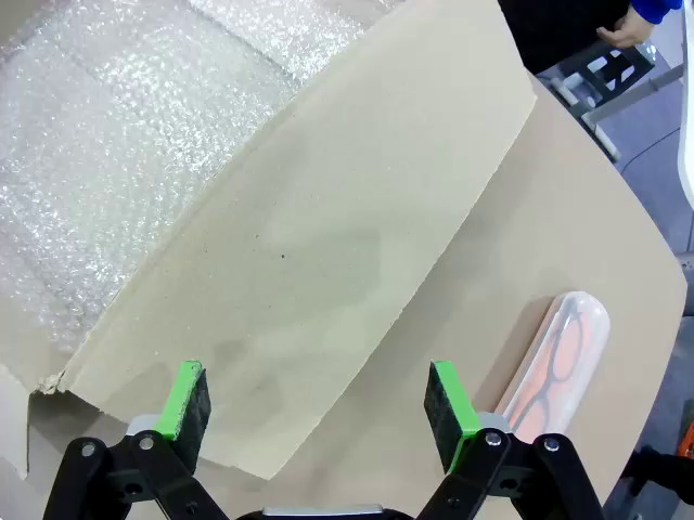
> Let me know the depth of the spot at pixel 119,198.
8.5 in.
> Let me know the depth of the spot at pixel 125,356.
5.2 in.
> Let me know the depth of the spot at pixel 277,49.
9.8 in.
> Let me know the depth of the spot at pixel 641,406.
12.5 in.
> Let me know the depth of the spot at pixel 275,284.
6.6 in.
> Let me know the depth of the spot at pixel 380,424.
9.7 in.
